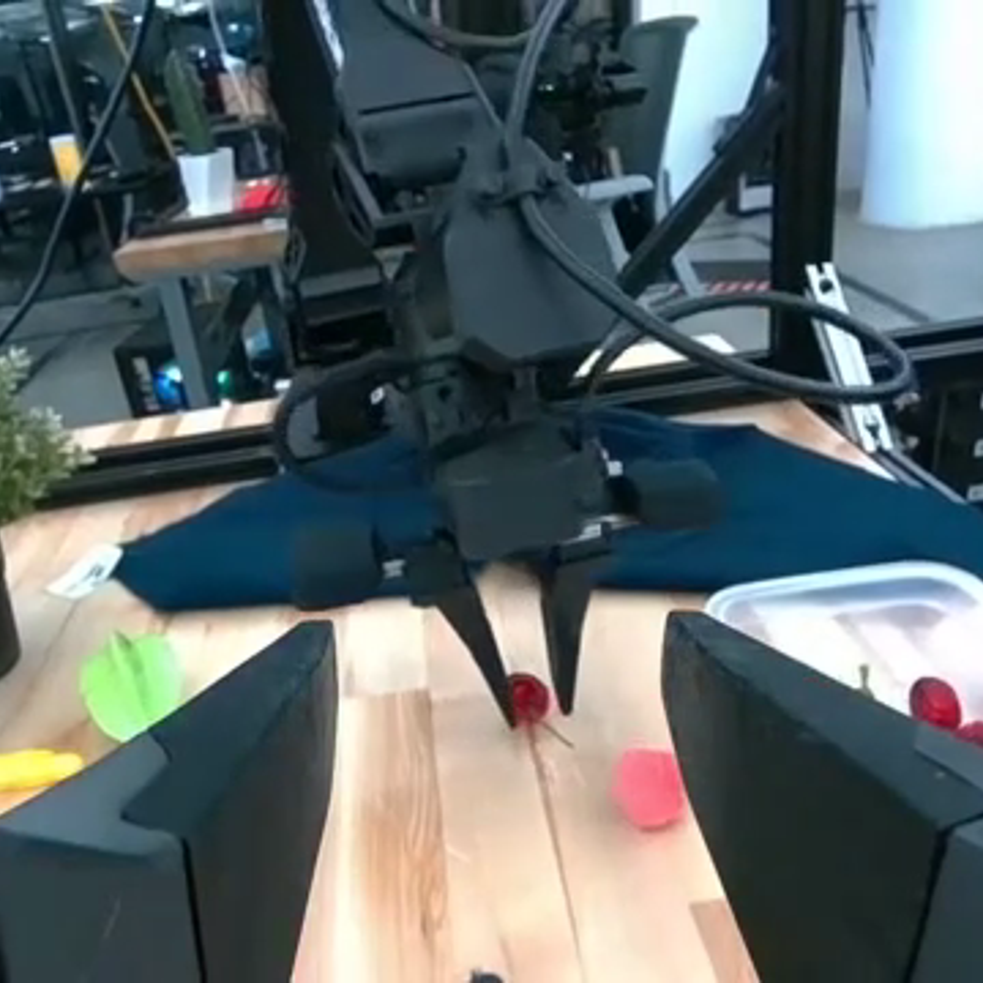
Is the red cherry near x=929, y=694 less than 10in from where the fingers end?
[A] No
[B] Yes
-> A
